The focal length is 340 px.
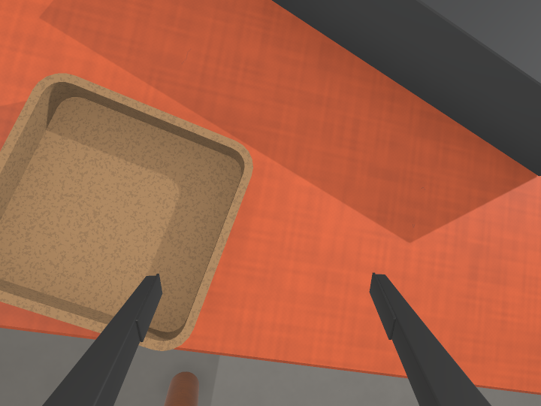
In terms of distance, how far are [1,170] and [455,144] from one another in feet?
0.933

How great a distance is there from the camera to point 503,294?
243 millimetres

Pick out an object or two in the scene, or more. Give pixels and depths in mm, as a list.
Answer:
- tray (113, 207): 201 mm

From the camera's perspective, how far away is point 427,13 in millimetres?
187

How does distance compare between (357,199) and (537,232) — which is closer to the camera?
(357,199)

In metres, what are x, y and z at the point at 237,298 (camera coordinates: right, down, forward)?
(-0.020, 0.059, 0.210)

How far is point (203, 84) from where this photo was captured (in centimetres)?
22.2

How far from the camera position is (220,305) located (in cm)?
20.8

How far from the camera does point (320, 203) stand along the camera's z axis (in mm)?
227

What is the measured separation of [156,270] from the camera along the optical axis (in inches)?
7.91

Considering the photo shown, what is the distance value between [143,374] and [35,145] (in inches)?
40.75

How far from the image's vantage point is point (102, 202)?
0.200 m

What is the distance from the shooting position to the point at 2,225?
189mm

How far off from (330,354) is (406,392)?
118.5 cm

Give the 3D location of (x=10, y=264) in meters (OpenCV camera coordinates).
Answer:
(-0.143, 0.034, 0.188)

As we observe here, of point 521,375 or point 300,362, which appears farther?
point 521,375

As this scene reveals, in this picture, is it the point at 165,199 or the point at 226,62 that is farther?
the point at 226,62

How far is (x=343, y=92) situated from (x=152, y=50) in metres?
0.129
